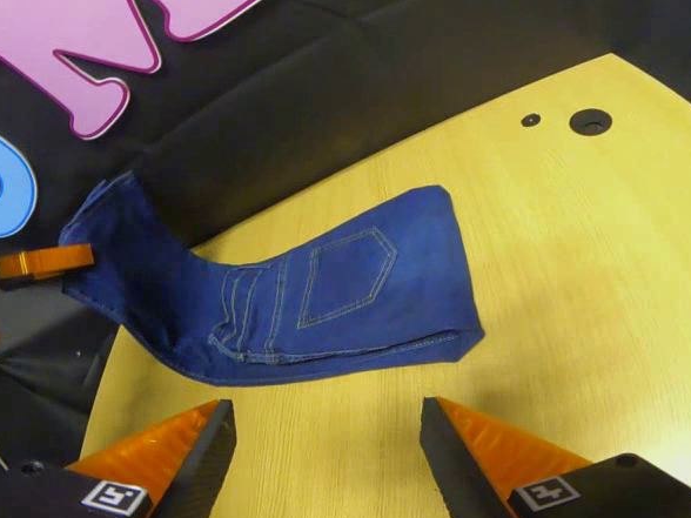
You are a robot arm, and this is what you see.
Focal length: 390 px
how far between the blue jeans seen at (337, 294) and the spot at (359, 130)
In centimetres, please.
26.5 centimetres.
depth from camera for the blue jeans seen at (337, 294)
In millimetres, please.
386 millimetres.
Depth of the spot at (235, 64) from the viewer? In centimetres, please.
37.9 centimetres.
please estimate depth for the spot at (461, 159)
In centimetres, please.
43.5 centimetres.
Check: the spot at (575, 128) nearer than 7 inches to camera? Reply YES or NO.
NO.
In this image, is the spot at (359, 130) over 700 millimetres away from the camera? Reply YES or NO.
NO.
